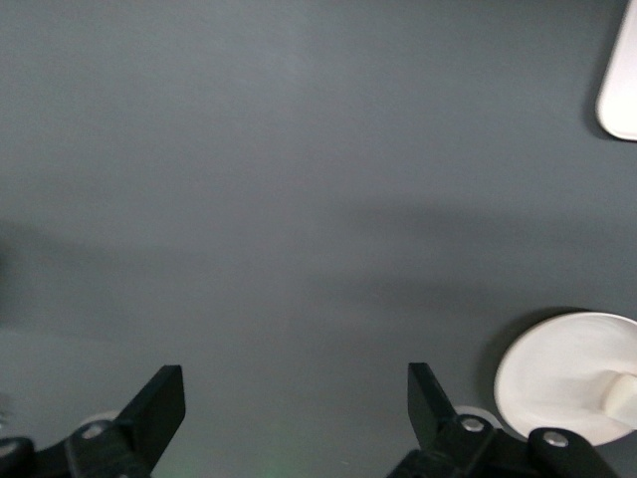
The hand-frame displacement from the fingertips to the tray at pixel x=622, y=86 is 0.309 m to the right, 0.199 m up and 0.236 m forward.
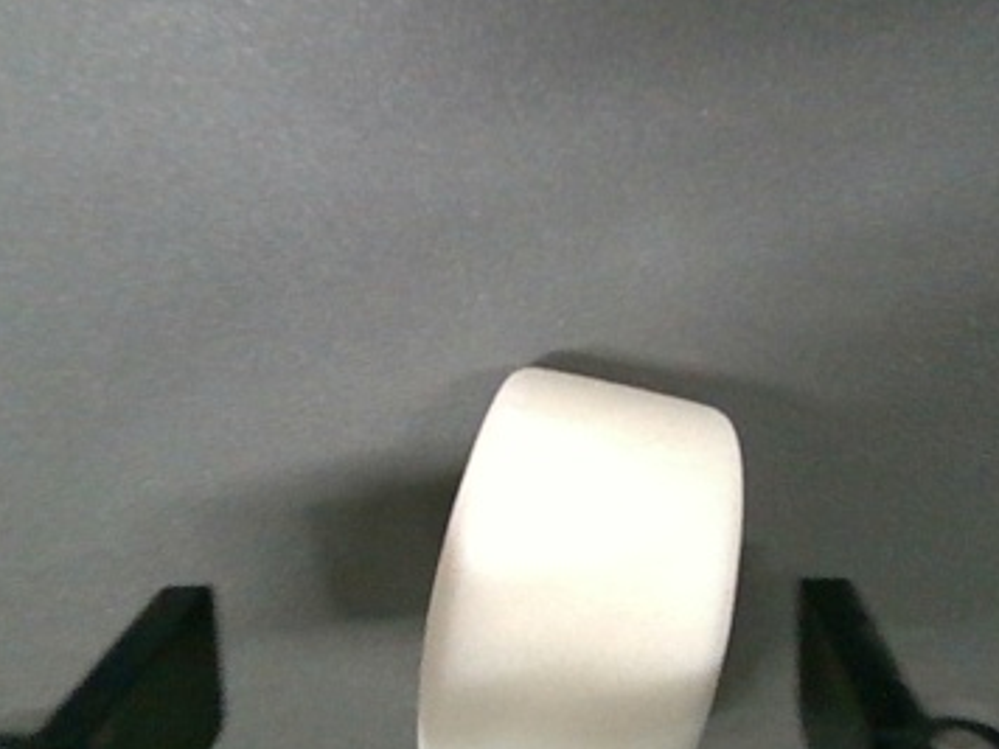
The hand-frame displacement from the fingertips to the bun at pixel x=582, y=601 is 0.011 m to the right, 0.025 m up and 0.036 m back.
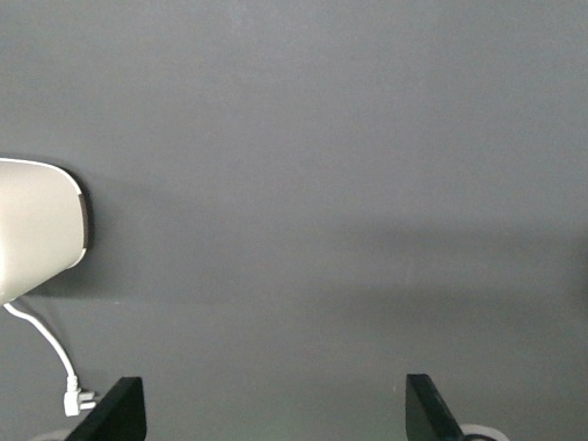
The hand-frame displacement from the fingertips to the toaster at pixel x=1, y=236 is 0.267 m to the left, 0.039 m up and 0.247 m forward.
